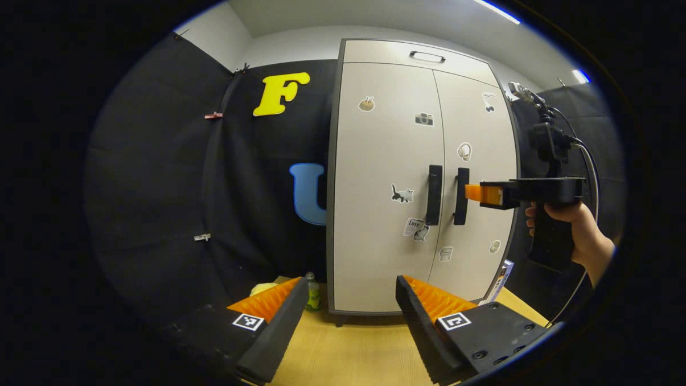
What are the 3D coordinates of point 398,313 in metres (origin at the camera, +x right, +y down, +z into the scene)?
(0.167, 0.429, 0.430)

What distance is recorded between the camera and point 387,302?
424 mm

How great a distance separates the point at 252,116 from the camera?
817 millimetres

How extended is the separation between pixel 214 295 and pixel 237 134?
104.1cm

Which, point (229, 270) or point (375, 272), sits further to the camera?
point (229, 270)

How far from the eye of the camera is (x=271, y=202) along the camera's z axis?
0.854m

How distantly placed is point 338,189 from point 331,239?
0.459 feet

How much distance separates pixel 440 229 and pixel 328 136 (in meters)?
0.649

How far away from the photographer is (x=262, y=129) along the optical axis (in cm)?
82.8

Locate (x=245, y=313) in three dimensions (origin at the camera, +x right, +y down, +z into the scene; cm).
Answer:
(-6.0, 8.3, 7.6)

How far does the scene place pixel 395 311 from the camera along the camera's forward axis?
41.9cm

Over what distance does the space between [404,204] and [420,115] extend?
250 mm

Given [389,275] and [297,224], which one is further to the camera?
[297,224]

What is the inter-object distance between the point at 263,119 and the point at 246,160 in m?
0.261

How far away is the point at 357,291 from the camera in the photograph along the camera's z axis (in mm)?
431

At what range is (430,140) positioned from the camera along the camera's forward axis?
1.235 ft

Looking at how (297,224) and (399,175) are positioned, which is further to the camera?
(297,224)

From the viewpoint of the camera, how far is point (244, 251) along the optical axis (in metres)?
0.874

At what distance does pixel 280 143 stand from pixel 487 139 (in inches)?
33.00

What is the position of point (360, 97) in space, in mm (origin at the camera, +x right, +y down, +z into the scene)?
(40, -270, 393)

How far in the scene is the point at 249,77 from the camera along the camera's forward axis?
0.808 metres
